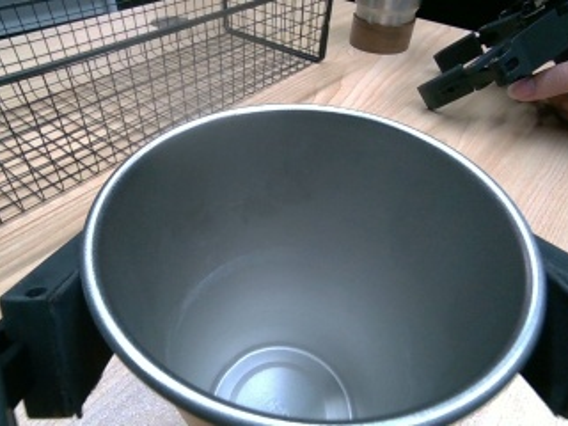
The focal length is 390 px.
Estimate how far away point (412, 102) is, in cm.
34.7
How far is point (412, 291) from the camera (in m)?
0.097
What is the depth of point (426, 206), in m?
0.088
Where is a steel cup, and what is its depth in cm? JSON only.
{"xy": [311, 267], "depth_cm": 12.9}
